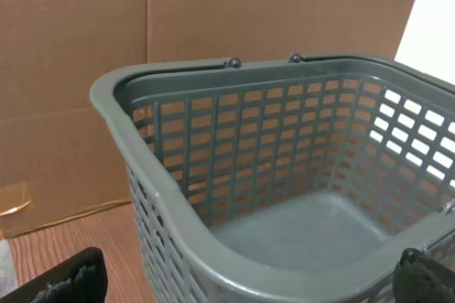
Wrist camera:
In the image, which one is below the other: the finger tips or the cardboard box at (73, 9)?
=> the finger tips
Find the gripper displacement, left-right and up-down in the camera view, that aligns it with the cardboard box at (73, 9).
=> left: 198 mm / up: 30 mm
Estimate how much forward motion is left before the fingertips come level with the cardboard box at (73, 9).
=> ~354 mm
